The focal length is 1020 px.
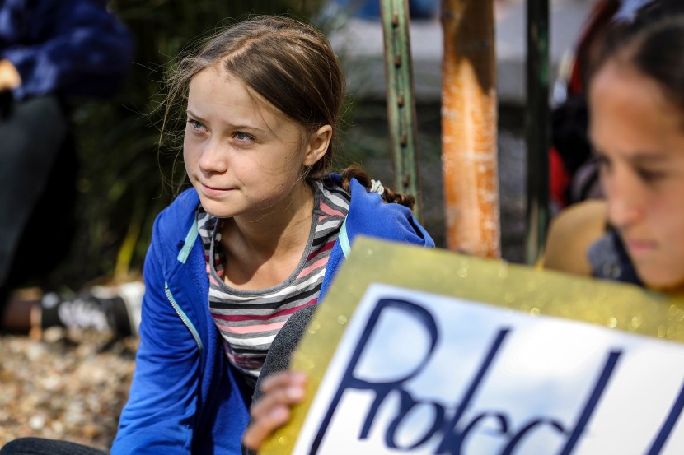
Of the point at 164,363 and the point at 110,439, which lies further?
the point at 110,439

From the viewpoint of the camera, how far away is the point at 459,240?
258 cm

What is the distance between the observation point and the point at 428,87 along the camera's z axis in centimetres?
631

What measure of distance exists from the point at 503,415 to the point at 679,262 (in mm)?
271

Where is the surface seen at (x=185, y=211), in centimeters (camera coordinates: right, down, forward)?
(-30, -3, 194)

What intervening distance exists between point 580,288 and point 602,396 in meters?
0.13

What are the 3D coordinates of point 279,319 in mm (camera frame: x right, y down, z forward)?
(-115, 170, 1885)

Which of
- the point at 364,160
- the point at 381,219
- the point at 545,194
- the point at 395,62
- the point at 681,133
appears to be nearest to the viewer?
the point at 681,133

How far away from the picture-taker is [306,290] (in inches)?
74.0

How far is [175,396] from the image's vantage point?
1.94 metres

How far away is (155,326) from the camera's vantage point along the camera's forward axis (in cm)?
194

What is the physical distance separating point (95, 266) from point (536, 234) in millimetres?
2057

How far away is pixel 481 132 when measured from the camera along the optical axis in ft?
8.22

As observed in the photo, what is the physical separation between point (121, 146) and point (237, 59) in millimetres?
2522

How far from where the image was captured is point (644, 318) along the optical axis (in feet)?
3.89

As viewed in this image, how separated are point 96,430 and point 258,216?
4.72 ft

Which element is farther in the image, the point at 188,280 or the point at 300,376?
the point at 188,280

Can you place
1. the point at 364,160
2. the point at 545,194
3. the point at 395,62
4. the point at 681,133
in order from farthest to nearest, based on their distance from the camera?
the point at 364,160 > the point at 545,194 > the point at 395,62 > the point at 681,133

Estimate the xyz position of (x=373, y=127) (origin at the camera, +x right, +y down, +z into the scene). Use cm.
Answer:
(15, -46, 474)

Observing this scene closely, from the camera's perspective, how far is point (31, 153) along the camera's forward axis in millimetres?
3521

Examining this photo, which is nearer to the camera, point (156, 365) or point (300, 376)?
point (300, 376)

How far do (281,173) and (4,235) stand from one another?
6.43ft

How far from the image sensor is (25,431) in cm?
300
